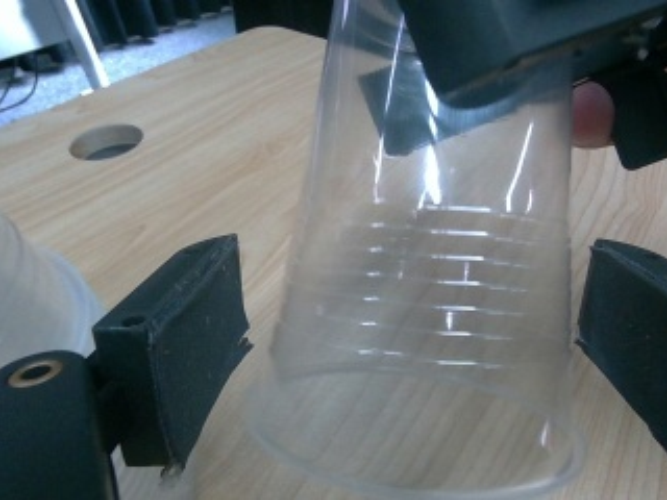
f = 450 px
Question: What distance separates point column 253, row 367 from the camera? Use cm. Round it.
Answer: Roughly 20cm from the viewpoint.

Question: Is the separation between point column 205, row 173 and the camera under 20cm? Reply YES or NO.
Answer: NO.

Question: Can you tell if point column 599, row 292 is closer to the camera than point column 115, row 103? Reply YES or NO.
Answer: YES.

Question: Which is the more distant of point column 146, row 351 and point column 90, row 276?
Answer: That would be point column 90, row 276.

Question: Check: point column 136, row 476 nearer than 7cm to camera? Reply YES or NO.
Answer: NO.

Question: I'd like to know the distance between point column 599, row 292 and point column 205, row 173. Use cm. Round it.
Answer: They're about 26cm apart.

Question: Distance between point column 253, row 367 and point column 146, row 351 please
Use cm. Round it.
Answer: Somewhere around 13cm.

